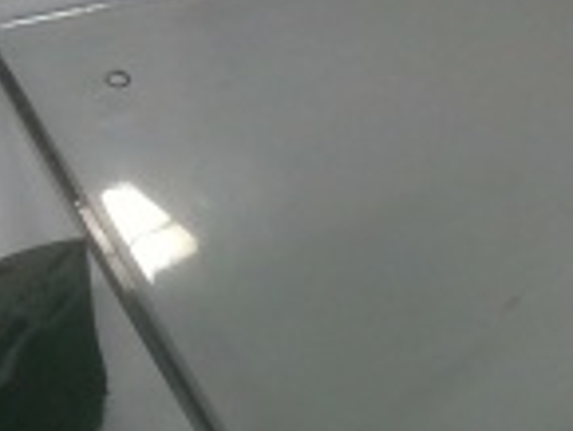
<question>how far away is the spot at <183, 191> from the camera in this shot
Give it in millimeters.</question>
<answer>~119 millimeters</answer>
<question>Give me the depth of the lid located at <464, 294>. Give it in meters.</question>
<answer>~0.127 meters</answer>
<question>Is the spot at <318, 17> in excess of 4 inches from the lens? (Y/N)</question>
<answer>Y</answer>
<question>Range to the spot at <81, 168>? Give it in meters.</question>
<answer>~0.115 meters</answer>
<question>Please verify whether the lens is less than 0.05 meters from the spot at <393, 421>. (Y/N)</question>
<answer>N</answer>
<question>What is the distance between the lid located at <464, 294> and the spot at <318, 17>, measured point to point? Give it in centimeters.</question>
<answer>~5.0 centimeters</answer>
